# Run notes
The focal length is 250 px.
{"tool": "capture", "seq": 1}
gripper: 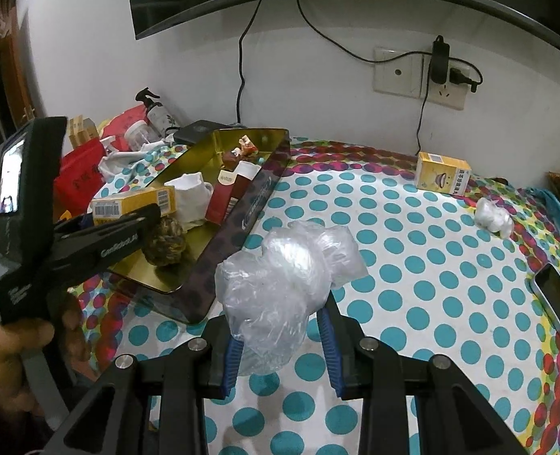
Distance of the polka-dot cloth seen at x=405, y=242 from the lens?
26.6cm
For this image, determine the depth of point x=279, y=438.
13.4cm
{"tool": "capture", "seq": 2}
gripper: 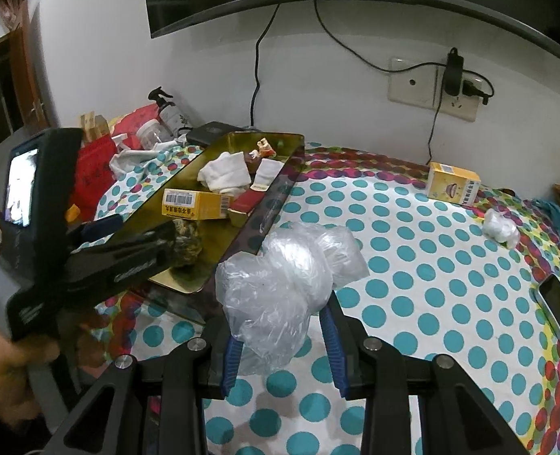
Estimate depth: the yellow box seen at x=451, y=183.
31.1cm
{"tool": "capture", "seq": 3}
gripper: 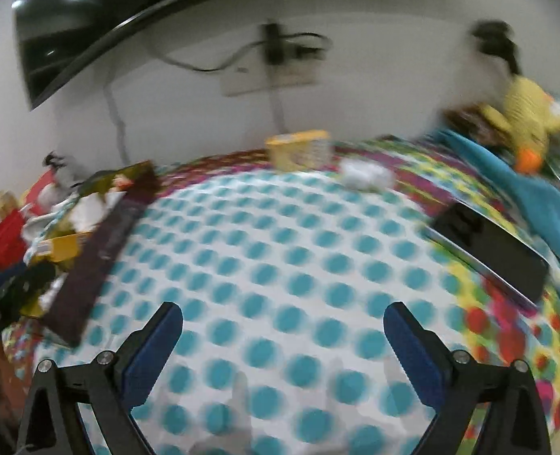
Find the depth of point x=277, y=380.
14.6cm
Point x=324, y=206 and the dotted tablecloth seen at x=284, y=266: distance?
9.9cm
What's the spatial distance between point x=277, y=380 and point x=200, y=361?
6.2cm
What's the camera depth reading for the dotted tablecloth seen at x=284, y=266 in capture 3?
22.8cm
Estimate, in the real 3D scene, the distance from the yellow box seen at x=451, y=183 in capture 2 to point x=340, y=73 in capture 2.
28.3cm
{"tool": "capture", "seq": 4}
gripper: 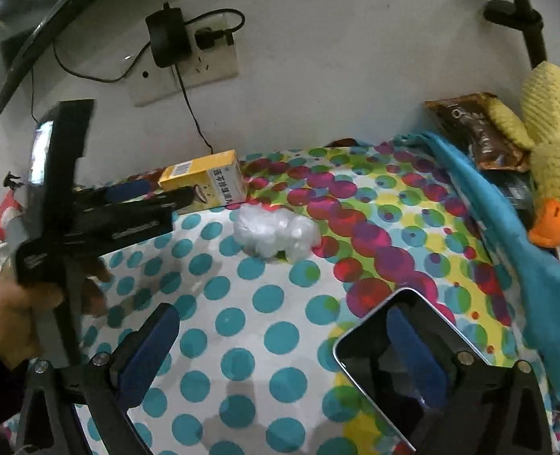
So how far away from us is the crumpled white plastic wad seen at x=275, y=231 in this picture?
19.2cm
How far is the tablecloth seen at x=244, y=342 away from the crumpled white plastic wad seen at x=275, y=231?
8.7cm
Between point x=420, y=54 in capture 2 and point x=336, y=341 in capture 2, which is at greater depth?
point x=420, y=54 in capture 2
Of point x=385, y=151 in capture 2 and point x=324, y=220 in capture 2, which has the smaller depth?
point x=324, y=220 in capture 2
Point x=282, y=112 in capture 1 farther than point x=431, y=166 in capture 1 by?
19.0cm
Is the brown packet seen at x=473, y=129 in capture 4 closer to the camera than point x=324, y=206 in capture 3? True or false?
true
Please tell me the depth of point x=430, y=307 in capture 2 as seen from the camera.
20.9cm
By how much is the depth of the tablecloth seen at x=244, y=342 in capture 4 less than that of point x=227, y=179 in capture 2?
17.3cm
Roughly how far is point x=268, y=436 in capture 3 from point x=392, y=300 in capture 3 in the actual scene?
13.6cm
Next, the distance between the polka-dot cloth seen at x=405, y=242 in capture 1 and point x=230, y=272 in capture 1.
23.9cm
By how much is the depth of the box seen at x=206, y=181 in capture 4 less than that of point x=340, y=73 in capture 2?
15.1cm
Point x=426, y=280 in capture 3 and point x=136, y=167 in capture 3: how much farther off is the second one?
22.6cm
